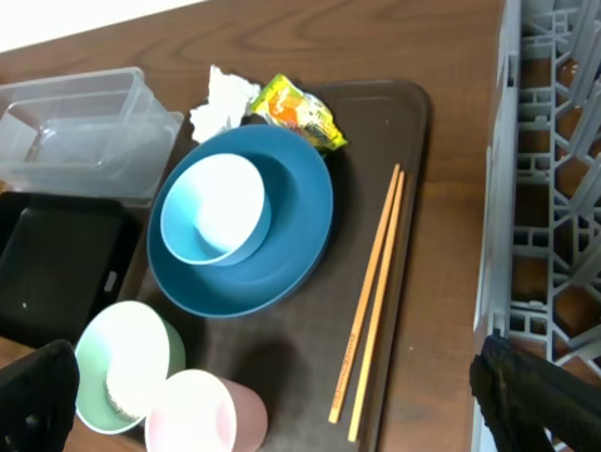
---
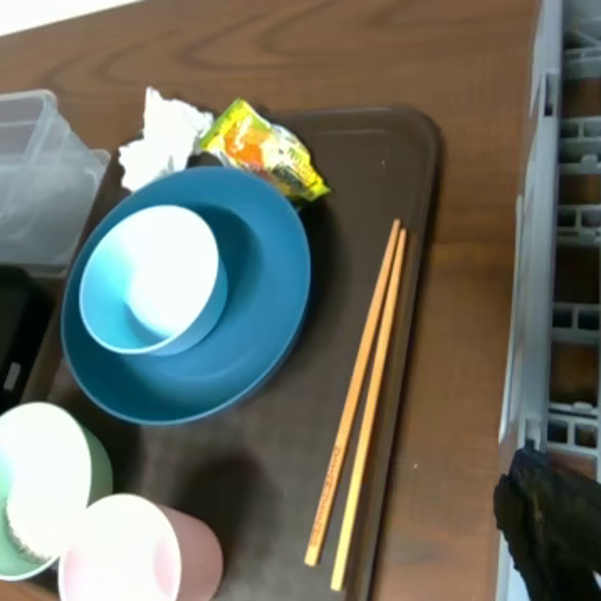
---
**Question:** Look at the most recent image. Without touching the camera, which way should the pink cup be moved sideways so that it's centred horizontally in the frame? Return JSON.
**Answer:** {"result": "right"}

